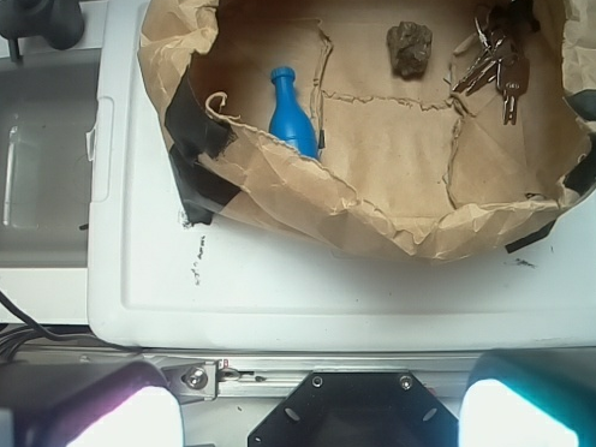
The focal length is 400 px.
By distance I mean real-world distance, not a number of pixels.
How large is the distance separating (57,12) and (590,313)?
48.2 centimetres

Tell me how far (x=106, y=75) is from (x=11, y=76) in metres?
0.112

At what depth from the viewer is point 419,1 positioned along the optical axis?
307mm

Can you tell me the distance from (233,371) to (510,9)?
344 mm

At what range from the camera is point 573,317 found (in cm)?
27.8

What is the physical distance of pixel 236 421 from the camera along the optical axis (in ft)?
0.911

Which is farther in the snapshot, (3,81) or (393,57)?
(3,81)

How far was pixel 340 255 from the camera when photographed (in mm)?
292

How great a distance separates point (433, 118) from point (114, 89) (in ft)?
0.831

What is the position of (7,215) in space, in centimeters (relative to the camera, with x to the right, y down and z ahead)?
(-26.0, -0.8, 34.4)

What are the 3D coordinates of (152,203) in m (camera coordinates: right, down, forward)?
(-0.112, -0.015, 0.304)

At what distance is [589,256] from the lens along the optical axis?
28.4 centimetres

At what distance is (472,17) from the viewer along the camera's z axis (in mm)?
306

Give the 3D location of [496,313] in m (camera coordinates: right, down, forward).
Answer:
(0.146, 0.065, 0.281)

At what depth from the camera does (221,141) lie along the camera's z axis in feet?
0.614

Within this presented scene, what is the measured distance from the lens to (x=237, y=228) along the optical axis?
0.978 ft

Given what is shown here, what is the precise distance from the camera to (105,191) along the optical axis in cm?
30.7

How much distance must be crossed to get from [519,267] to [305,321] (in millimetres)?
164

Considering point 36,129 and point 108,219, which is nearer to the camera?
point 108,219

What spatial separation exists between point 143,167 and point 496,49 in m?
0.284
